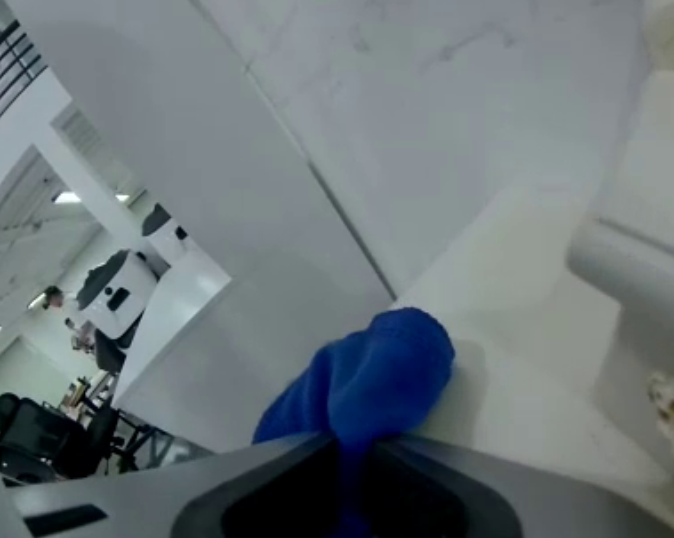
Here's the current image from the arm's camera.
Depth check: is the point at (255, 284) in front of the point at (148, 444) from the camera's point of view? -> Yes.
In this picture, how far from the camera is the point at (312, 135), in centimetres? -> About 43.5 centimeters from the camera.
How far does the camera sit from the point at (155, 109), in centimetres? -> That's 36.5 centimeters.
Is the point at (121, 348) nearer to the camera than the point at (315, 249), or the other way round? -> The point at (315, 249), I think.
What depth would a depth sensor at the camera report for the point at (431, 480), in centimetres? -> I'd say 6.3 centimeters.
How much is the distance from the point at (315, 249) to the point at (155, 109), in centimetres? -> I'd say 38.4 centimeters.
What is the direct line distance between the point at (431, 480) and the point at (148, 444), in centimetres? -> They're about 259.4 centimeters apart.
